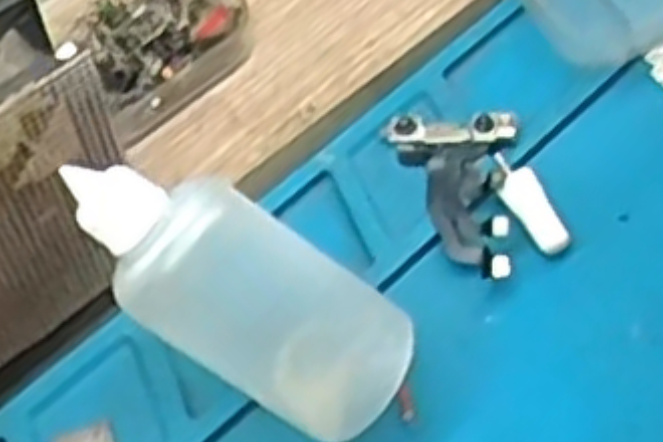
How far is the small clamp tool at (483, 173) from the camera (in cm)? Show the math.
Edges: (418, 115), (495, 280)
Physical size across the line of sight ≈ 4.8 cm
Apparent size = √((495 - 418)² + (280 - 115)²) = 182 px
Focal length ≈ 1270 px
Distance = focal length · physical size / apparent size = 1270 · 4.8 / 182 = 33.5 cm
